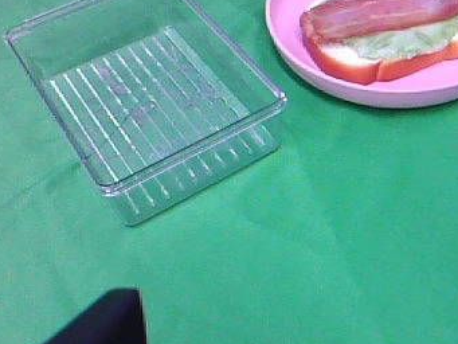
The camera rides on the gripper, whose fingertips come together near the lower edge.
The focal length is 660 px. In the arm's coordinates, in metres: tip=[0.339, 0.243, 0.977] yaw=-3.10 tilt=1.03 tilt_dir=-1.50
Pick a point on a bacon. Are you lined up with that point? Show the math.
Bacon: pixel (336, 19)
Where the gripper would land, going straight down: below the image
Gap right in the image ≈ 0.015 m
Gap up in the image ≈ 0.355 m
Image right, in the arm's axes = (cos(yaw), sin(yaw)) = (cos(-3.10), sin(-3.10)) = (-0.999, -0.042)
Image up, in the arm's axes = (-sin(yaw), cos(yaw)) = (0.042, -0.999)
Move = gap right × image right + gap up × image up = 0.015 × (-0.999, -0.042) + 0.355 × (0.042, -0.999) = (0.000, -0.355) m
Goal = tip + move = (0.339, 0.243) + (0.000, -0.355) = (0.339, -0.112) m
Length of the move = √(0.000² + (-0.355)²) = 0.355 m
Lined up (within 0.02 m)? 0.355 ≥ 0.02, so no
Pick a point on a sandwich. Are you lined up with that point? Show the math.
Sandwich: pixel (384, 24)
Where the gripper would land, going straight down: below the image
Gap right in the image ≈ 0.051 m
Gap up in the image ≈ 0.347 m
Image right, in the arm's axes = (cos(yaw), sin(yaw)) = (cos(-3.10), sin(-3.10)) = (-0.999, -0.042)
Image up, in the arm's axes = (-sin(yaw), cos(yaw)) = (0.042, -0.999)
Move = gap right × image right + gap up × image up = 0.051 × (-0.999, -0.042) + 0.347 × (0.042, -0.999) = (-0.036, -0.349) m
Goal = tip + move = (0.339, 0.243) + (-0.036, -0.349) = (0.303, -0.106) m
Length of the move = √((-0.036)² + (-0.349)²) = 0.351 m
Lined up (within 0.02 m)? 0.351 ≥ 0.02, so no
